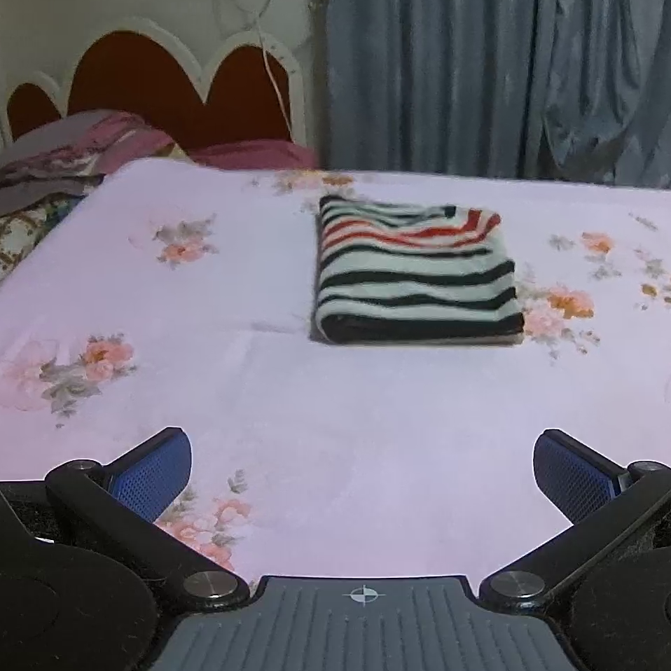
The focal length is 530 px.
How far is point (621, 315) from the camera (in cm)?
58.4
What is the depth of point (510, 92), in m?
1.71
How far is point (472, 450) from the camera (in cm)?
43.1
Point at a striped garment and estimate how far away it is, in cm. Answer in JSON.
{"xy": [415, 272], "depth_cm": 57.4}
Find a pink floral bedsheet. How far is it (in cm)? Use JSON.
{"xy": [294, 424], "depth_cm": 44.7}
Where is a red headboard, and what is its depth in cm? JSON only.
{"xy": [154, 78], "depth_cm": 177.5}
